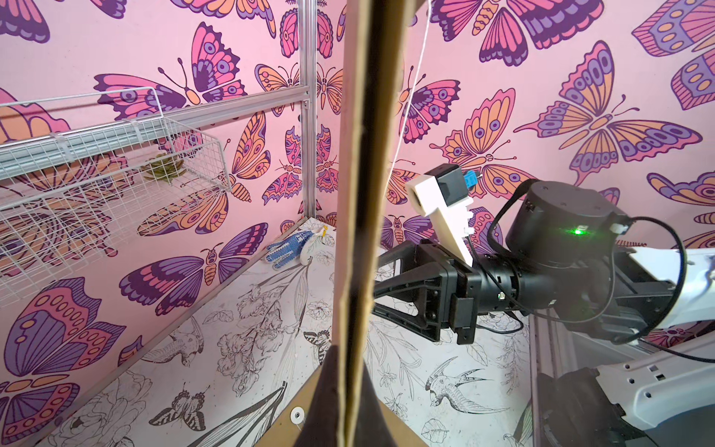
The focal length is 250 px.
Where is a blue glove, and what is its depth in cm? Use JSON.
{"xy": [286, 249], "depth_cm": 76.6}
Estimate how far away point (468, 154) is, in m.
0.605
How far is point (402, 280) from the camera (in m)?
0.231
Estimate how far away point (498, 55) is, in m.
0.500
